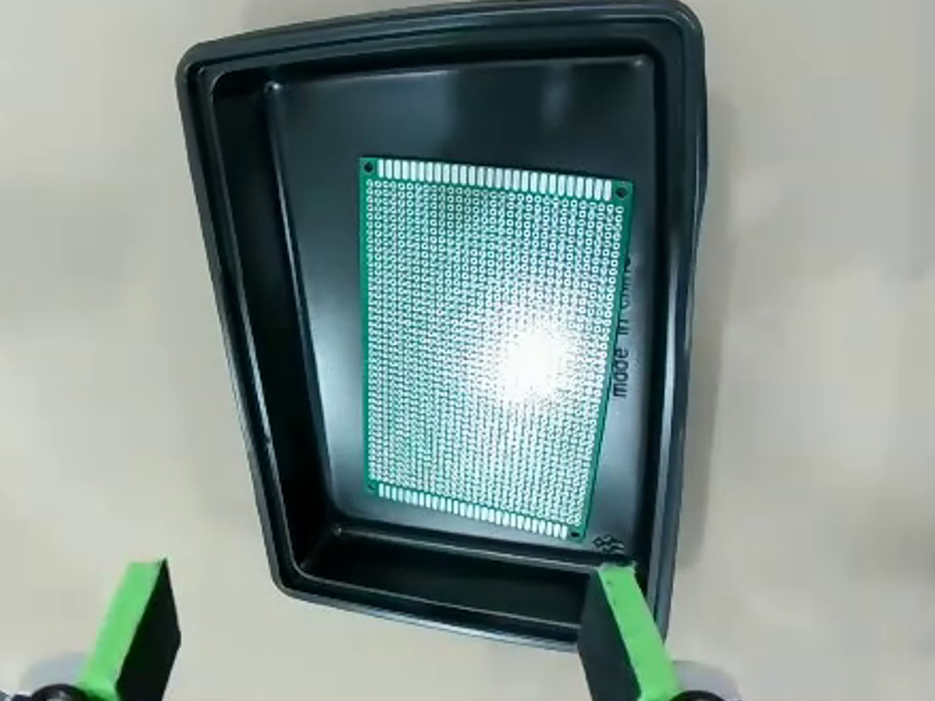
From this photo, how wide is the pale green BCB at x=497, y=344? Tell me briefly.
Approximately 0.08 m.
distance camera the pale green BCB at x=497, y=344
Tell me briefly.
About 0.23 m.
